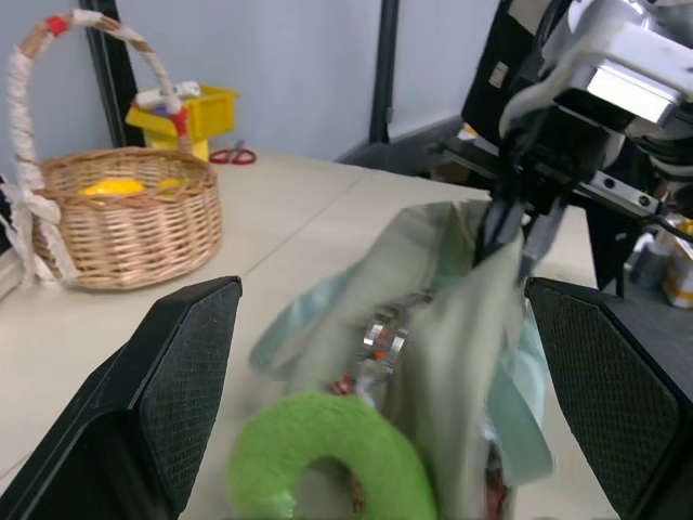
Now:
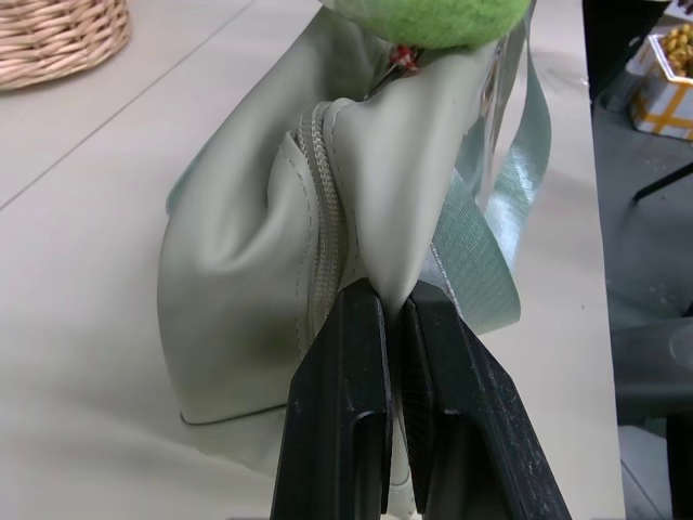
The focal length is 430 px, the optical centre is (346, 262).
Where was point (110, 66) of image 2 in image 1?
[203, 270]
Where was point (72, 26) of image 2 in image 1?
[183, 245]
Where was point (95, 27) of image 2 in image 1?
[199, 244]
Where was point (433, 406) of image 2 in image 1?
on the gripper
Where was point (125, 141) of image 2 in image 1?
hidden
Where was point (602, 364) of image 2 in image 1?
out of view
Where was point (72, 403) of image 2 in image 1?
out of view
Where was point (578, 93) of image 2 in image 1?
hidden
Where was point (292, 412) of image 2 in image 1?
on the gripper
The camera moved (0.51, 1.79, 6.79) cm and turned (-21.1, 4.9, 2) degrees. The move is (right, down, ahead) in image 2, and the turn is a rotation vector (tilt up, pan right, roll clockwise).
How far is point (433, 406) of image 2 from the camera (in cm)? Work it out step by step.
In image 1: it moves with the camera, so can't triangulate
Depth ≈ 6.2 cm
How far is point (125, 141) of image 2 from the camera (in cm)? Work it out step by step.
In image 1: hidden, so can't triangulate
Depth ≈ 31.9 cm
